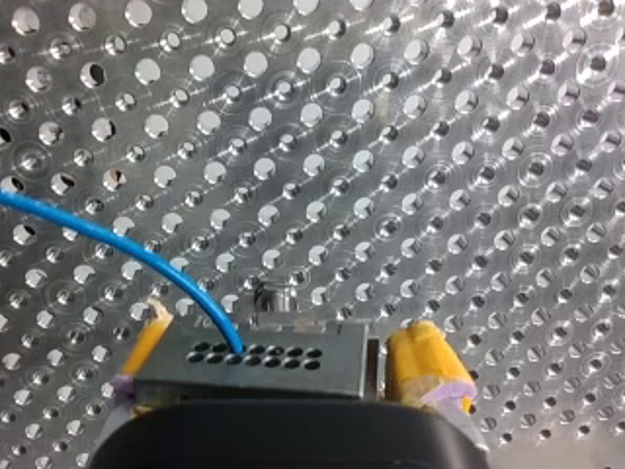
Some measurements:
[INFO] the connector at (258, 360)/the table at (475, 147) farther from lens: the table
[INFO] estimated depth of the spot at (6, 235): 23.7 cm
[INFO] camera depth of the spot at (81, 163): 22.9 cm
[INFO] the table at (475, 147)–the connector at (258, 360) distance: 16.6 cm
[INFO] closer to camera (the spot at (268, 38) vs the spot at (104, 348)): the spot at (268, 38)
